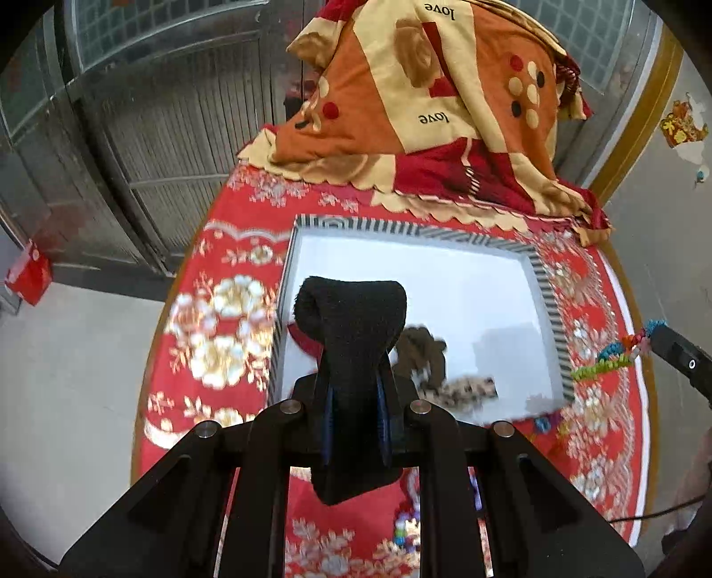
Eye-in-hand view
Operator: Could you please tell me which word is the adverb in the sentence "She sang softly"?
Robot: The adverb is "softly".
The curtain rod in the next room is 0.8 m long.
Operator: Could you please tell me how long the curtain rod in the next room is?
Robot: The curtain rod is 0.8 m long.
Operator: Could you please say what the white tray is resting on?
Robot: It is resting on a red cloth with a floral pattern.
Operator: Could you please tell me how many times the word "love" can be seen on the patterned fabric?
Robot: Two times
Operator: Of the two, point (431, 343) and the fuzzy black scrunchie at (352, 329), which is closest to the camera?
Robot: The fuzzy black scrunchie at (352, 329).
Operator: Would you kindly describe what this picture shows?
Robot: A black gripper holds a fuzzy black item above a white tray with a striped border, which holds a few small fabric items, while a patterned blanket lies behind it.
